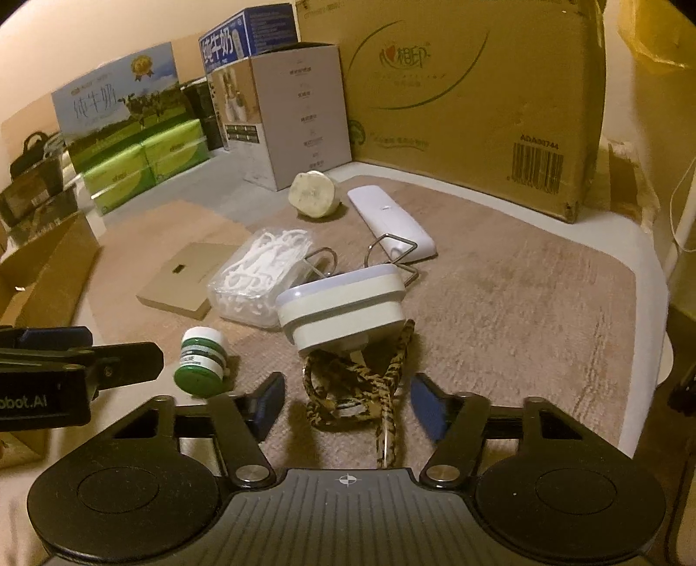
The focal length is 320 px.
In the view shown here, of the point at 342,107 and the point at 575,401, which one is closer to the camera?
the point at 575,401

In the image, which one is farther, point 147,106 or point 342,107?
point 147,106

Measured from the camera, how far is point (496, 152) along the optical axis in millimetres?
290

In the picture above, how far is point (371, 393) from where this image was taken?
0.149m

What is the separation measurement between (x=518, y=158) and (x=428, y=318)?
210mm

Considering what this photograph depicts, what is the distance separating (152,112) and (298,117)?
0.400 meters

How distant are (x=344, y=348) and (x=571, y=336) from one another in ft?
0.494

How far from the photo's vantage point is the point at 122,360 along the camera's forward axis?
12.1 centimetres

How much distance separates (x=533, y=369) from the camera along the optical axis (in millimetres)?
166

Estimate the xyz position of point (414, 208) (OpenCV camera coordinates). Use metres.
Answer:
(0.069, -0.094, 0.319)

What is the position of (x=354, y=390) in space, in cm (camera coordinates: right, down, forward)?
(0.4, 4.4, 15.7)

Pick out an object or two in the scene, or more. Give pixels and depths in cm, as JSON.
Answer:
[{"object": "white container", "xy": [343, 309], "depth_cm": 14.9}]

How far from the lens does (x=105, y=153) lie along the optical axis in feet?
1.543

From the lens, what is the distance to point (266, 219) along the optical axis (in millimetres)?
341

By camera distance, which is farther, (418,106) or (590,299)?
(418,106)

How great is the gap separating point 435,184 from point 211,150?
55.3 cm

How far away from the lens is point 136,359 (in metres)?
0.129

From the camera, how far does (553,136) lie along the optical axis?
0.233 meters
